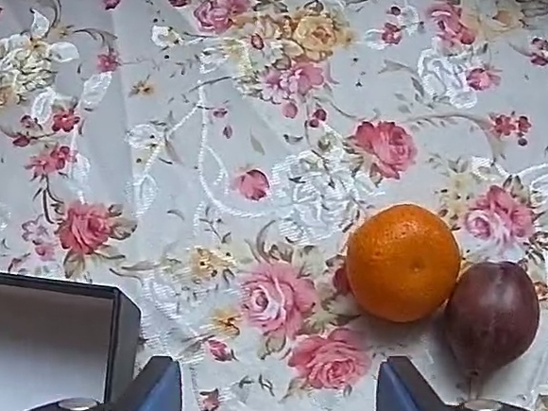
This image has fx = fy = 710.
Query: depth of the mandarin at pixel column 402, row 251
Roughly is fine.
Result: 9 in
